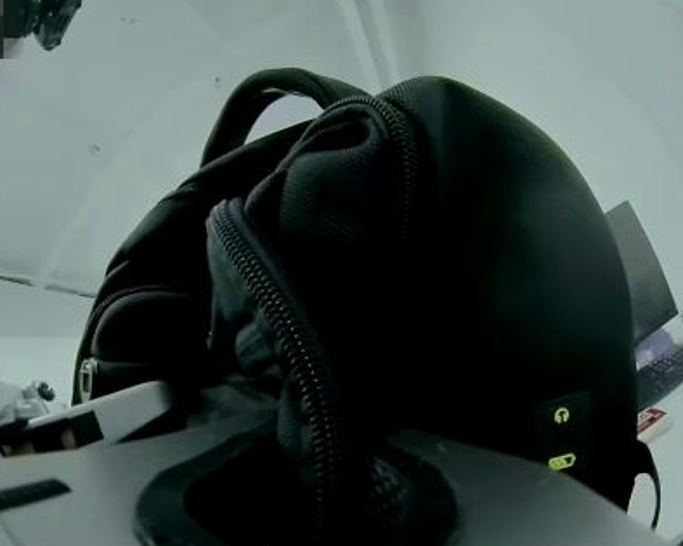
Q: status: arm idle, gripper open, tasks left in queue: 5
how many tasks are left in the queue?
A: there are 5 tasks left in the queue.
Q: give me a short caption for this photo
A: a partly unzipped black backpack seen up close through a wide-angle camera.
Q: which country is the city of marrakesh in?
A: marrakesh is in morocco.
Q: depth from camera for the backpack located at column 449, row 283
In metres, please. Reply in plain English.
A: The depth is 0.10 metres.
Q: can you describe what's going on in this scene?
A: a black backpack stands upright on a pale surface, with its zipper partly open and its top handle sticking up. a grey piece with a dark opening is in the foreground, and there's some clutter off to the sides, including what looks like a keyboard on the right. the background is plain and pale, and the view looks curved like it's from a wide-angle lens.
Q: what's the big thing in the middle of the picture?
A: it's a black backpack with its zipper partly open.
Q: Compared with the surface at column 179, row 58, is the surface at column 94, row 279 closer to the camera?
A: no
